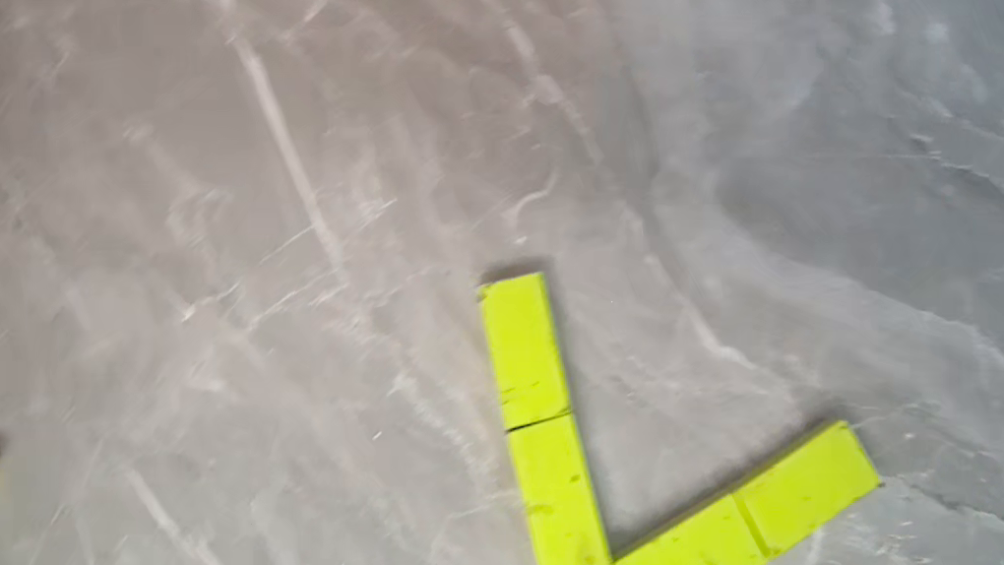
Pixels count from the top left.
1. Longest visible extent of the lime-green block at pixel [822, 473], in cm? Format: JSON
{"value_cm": 6.0}
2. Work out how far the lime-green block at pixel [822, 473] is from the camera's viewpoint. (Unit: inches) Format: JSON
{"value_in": 11.6}
